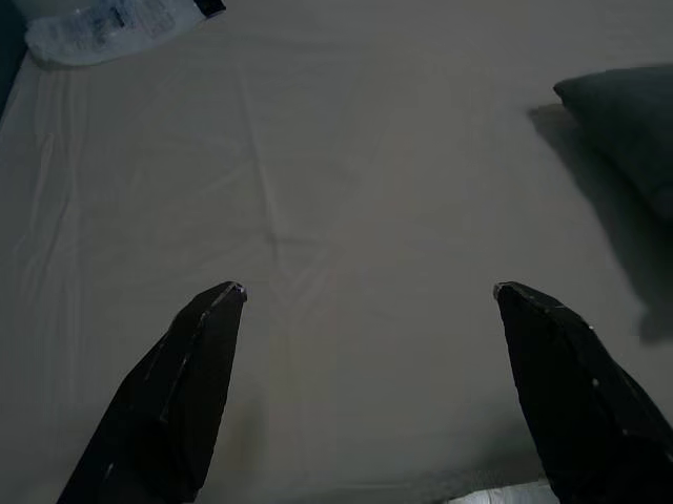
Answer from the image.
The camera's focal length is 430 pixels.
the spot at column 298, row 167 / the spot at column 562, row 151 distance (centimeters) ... 28.8
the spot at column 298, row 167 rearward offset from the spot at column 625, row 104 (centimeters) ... 12.1
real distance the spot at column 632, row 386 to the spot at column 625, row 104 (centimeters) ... 39.0
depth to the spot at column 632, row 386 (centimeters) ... 7.0
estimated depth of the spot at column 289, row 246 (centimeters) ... 43.2
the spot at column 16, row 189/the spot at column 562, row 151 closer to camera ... spot at column 562, row 151
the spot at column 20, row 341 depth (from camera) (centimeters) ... 41.5
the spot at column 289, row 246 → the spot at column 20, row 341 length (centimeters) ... 27.5
